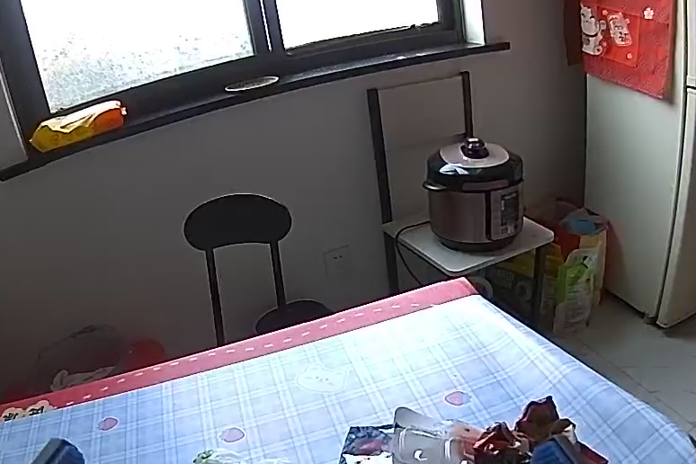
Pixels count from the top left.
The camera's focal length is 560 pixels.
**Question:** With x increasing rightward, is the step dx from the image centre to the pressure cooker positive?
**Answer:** yes

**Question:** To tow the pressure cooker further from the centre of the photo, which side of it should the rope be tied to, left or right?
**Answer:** right

